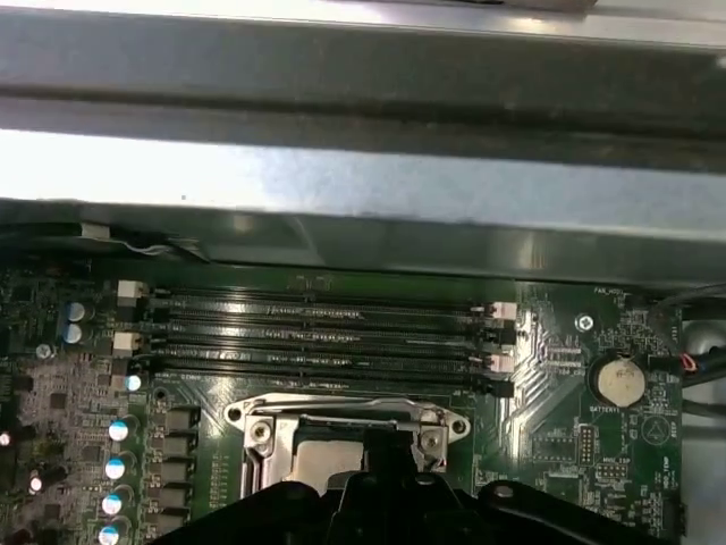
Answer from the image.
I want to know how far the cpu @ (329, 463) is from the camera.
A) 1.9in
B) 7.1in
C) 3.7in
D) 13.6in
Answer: B
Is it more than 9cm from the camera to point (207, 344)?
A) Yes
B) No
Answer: A
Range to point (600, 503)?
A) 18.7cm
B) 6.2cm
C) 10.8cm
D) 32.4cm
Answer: A
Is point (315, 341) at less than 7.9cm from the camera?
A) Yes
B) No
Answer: B
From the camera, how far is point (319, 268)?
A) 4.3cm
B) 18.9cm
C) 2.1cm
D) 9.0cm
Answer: B
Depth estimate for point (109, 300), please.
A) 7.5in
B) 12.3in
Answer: A
